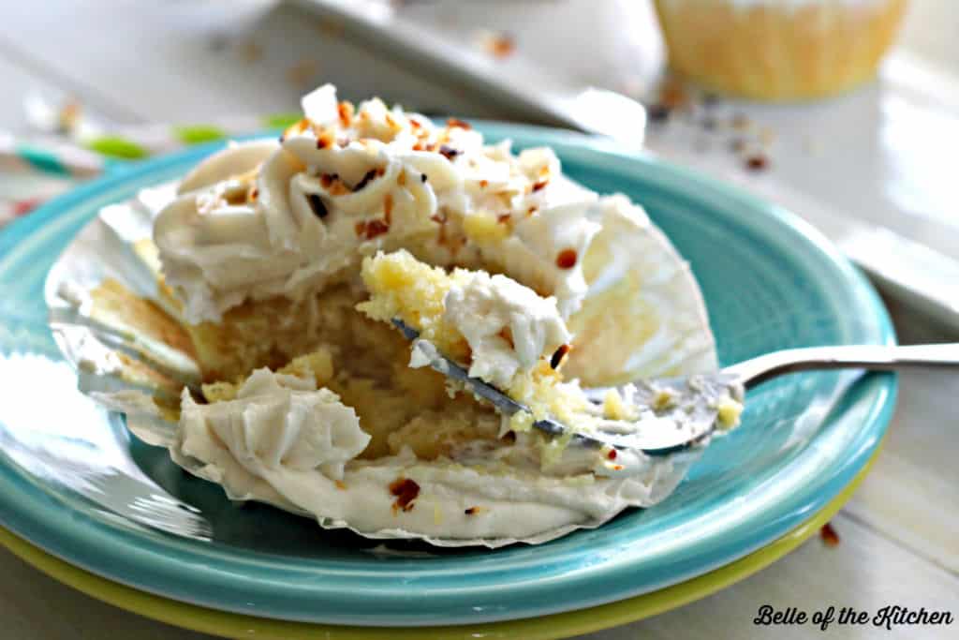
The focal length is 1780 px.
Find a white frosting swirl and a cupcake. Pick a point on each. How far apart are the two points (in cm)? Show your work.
White frosting swirl: at (364, 208), depth ≈ 28.3 cm
Cupcake: at (338, 354), depth ≈ 29.6 cm
Gap across the image ≈ 2.4 cm
Depth gap = 29.6 - 28.3 = 1.3 cm
Distance = √(gap across the image² + depth gap²) = √(2.4² + 1.3²) = 2.7 cm
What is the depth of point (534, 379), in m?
0.262
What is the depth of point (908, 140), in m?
0.412
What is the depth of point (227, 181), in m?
0.295
